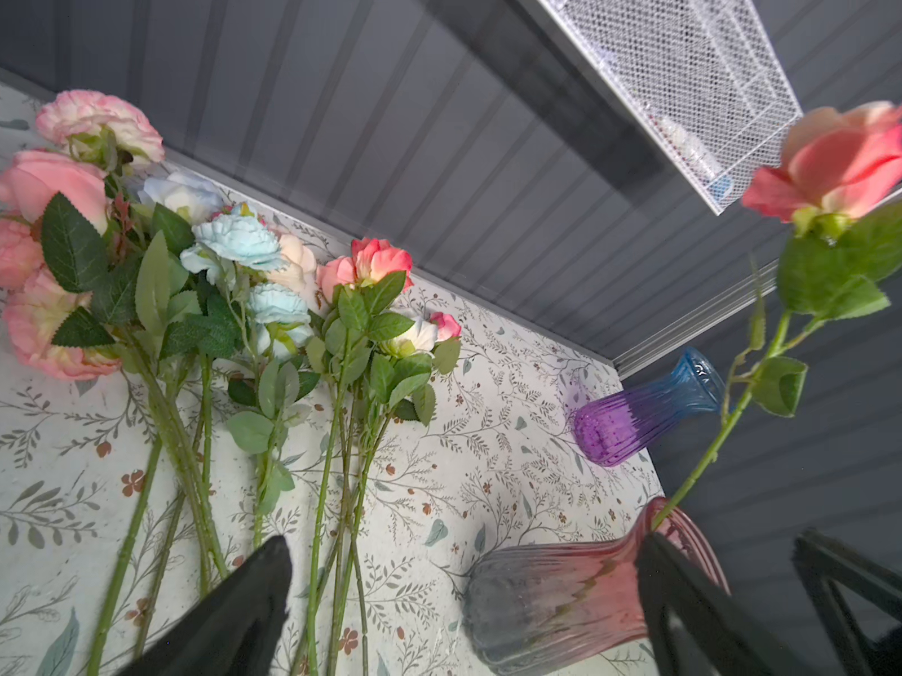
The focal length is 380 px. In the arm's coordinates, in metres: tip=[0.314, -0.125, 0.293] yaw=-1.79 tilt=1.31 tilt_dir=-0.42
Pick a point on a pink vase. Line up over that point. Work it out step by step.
Pink vase: pixel (551, 601)
Spot straight below the gripper: (212, 675)
Error right in the image ~ 0.217 m
Error up in the image ~ 0.044 m
Image right, in the arm's axes = (cos(yaw), sin(yaw)) = (cos(-1.79), sin(-1.79)) = (-0.217, -0.976)
Image up, in the arm's axes = (-sin(yaw), cos(yaw)) = (0.976, -0.217)
Move = error right * image right + error up * image up = 0.217 * (-0.217, -0.976) + 0.044 * (0.976, -0.217) = (-0.004, -0.221) m
New position = tip + move = (0.314, -0.125) + (-0.004, -0.221) = (0.310, -0.346) m
Distance to move = sqrt((-0.004)**2 + (-0.221)**2) = 0.221 m
Lined up already (within 0.02 m)? 0.221 >= 0.02, so no
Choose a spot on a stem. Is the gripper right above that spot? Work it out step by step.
Stem: pixel (157, 444)
Spot straight below the gripper: (212, 675)
Error right in the image ~ -0.092 m
Error up in the image ~ 0.124 m
Image right, in the arm's axes = (cos(yaw), sin(yaw)) = (cos(-1.79), sin(-1.79)) = (-0.217, -0.976)
Image up, in the arm's axes = (-sin(yaw), cos(yaw)) = (0.976, -0.217)
Move = error right * image right + error up * image up = -0.092 * (-0.217, -0.976) + 0.124 * (0.976, -0.217) = (0.141, 0.063) m
New position = tip + move = (0.314, -0.125) + (0.141, 0.063) = (0.455, -0.062) m
Distance to move = sqrt(0.141**2 + 0.063**2) = 0.154 m
Lined up (within 0.02 m)? 0.154 >= 0.02, so no
